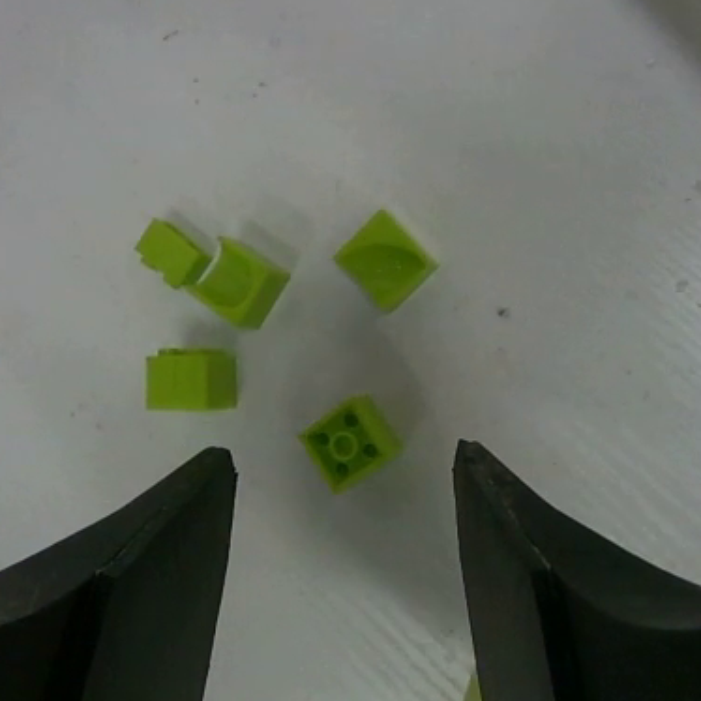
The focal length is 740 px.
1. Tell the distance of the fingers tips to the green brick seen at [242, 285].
Approx. 5.1 cm
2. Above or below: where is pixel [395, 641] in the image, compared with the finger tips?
Below
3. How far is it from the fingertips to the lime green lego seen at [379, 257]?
Approx. 4.6 cm
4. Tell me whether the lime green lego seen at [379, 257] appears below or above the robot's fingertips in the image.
Above
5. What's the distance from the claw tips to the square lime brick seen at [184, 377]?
Approx. 4.7 cm
